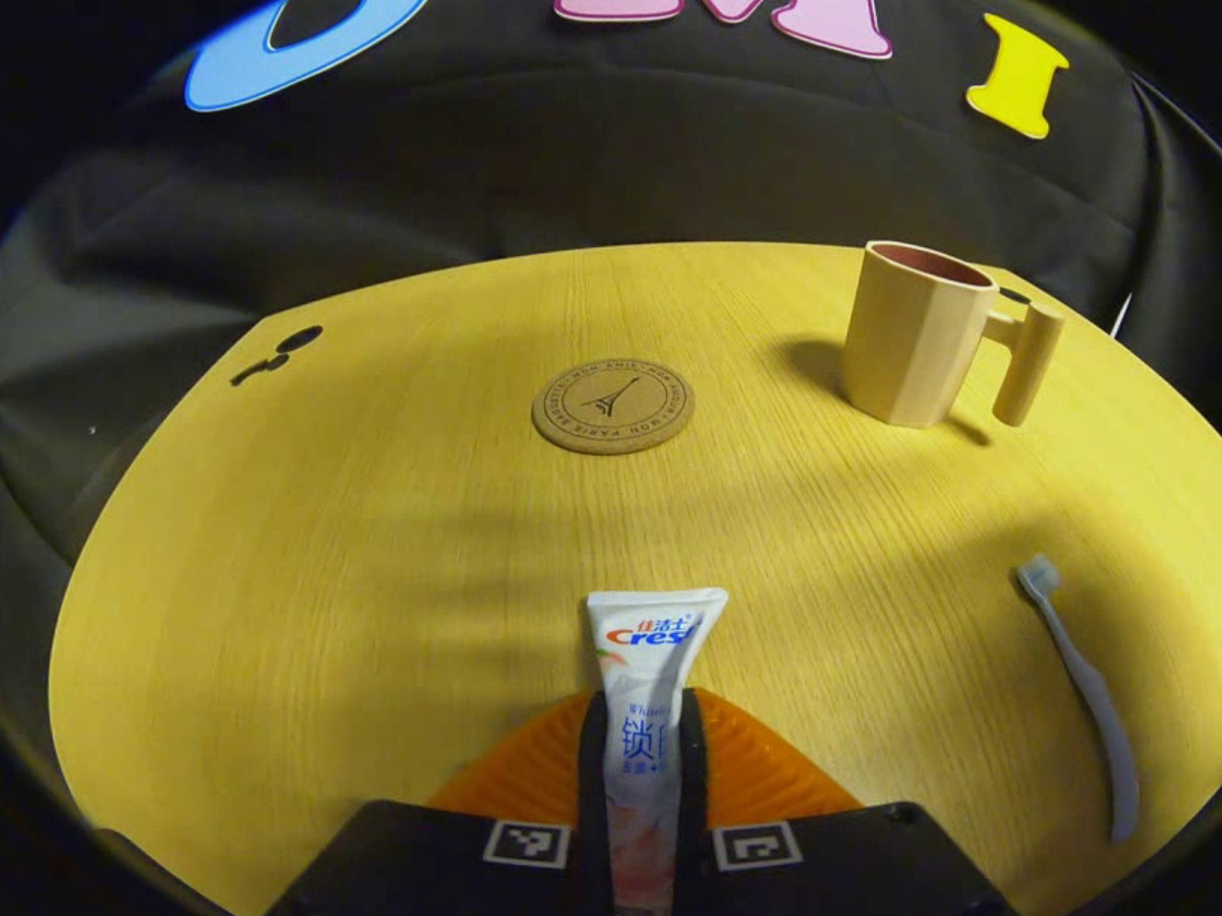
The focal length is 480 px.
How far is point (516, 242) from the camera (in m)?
0.470
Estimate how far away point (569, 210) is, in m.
0.445
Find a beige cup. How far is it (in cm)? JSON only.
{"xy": [927, 293], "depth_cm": 18.9}
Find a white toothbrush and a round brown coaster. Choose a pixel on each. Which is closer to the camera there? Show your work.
White toothbrush: pixel (1041, 577), depth ≈ 16.5 cm
Round brown coaster: pixel (613, 405), depth ≈ 27.1 cm
Compare the depths: 16.5 < 27.1
Closer to the camera: white toothbrush
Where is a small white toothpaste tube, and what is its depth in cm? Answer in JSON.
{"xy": [646, 622], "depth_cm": 15.9}
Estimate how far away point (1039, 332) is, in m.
0.170
